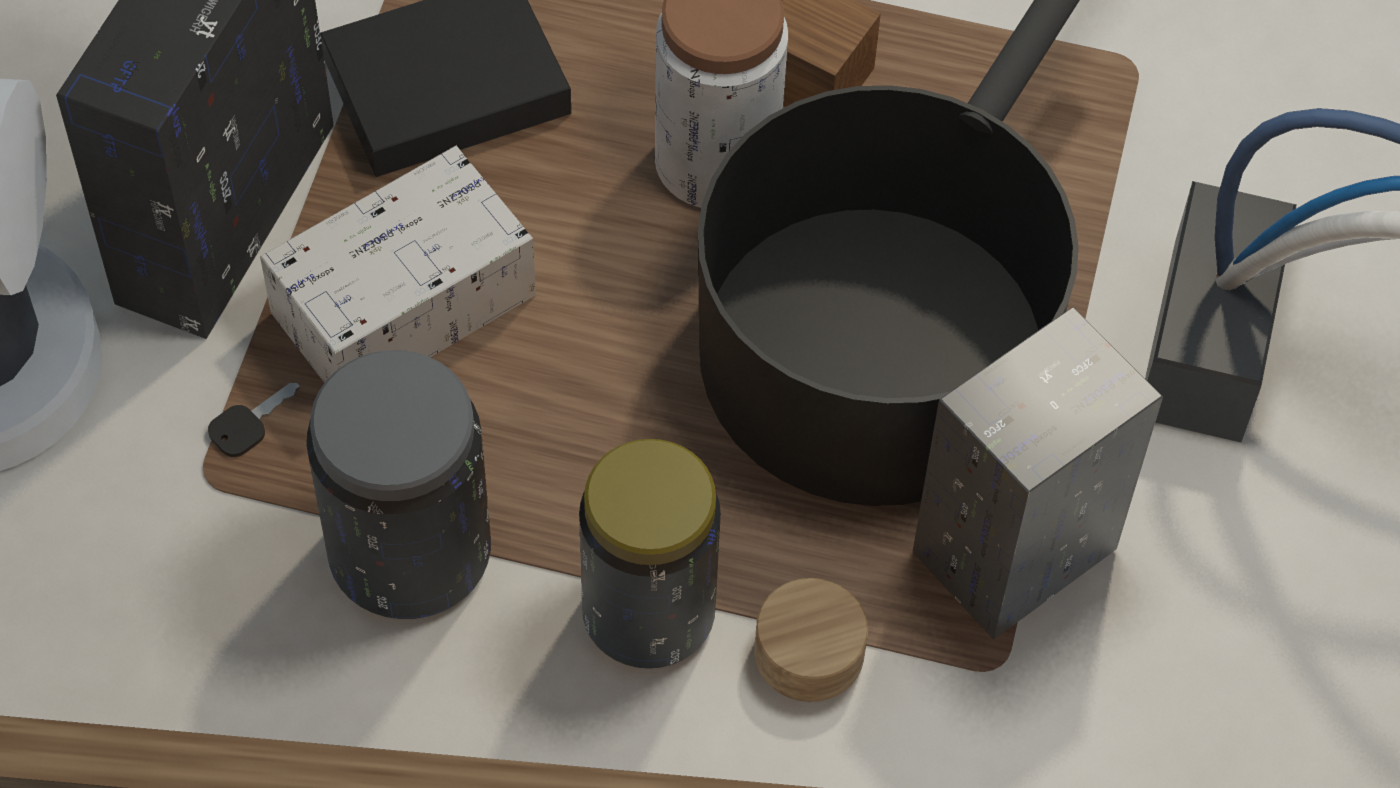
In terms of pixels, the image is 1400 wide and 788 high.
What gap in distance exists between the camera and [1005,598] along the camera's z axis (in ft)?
5.012

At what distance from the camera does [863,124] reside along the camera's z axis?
5.356 feet

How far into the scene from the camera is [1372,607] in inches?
62.38

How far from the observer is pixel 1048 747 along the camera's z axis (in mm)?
1539

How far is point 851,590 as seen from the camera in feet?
5.188

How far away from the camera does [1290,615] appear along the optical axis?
158.1 centimetres

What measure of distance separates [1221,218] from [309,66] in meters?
0.509

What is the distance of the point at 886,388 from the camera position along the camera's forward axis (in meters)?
1.641

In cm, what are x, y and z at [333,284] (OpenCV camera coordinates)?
(-19.8, -5.9, 160.3)

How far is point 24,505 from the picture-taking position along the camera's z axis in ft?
5.248

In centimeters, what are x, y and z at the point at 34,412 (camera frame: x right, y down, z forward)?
(-35.6, 1.0, 158.9)

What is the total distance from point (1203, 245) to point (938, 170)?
15.3 cm

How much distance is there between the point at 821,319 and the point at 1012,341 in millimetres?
107

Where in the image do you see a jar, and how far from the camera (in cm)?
(649,553), 144.4 cm

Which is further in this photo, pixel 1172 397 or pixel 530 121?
pixel 530 121

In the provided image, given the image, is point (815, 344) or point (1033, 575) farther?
point (815, 344)

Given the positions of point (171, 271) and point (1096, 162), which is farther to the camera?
point (1096, 162)

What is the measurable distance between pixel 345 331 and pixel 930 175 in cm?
33.9
